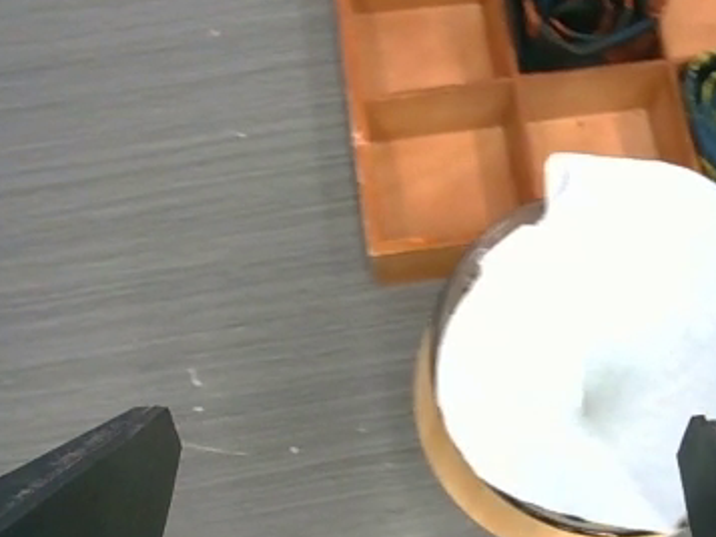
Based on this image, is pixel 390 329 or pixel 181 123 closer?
pixel 390 329

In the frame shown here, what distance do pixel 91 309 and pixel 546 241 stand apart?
1.030 ft

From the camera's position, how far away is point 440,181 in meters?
0.49

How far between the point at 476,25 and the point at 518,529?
13.22 inches

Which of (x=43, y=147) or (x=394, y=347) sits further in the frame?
(x=43, y=147)

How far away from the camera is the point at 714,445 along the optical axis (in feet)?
0.41

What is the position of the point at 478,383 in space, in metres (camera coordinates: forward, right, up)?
(0.244, 0.035, -0.033)

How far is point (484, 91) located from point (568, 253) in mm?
242

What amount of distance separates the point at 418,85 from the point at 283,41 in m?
0.09

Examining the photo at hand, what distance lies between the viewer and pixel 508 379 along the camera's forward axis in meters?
0.24

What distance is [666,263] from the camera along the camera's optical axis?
0.801ft

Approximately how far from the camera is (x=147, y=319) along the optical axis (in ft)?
1.58

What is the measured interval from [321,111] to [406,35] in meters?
0.07

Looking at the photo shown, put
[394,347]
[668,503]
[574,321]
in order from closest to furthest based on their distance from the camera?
[668,503]
[574,321]
[394,347]

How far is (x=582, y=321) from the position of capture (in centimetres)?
24.2

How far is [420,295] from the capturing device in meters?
0.47

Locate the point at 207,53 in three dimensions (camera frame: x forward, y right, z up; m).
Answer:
(0.539, -0.088, 0.128)

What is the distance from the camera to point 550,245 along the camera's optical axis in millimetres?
246

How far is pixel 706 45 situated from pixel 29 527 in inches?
19.85

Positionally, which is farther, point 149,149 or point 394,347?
point 149,149

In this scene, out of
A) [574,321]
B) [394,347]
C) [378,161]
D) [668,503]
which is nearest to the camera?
[668,503]

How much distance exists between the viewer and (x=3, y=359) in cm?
48.1

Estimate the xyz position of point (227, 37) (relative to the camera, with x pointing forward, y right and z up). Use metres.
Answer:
(0.542, -0.076, 0.138)
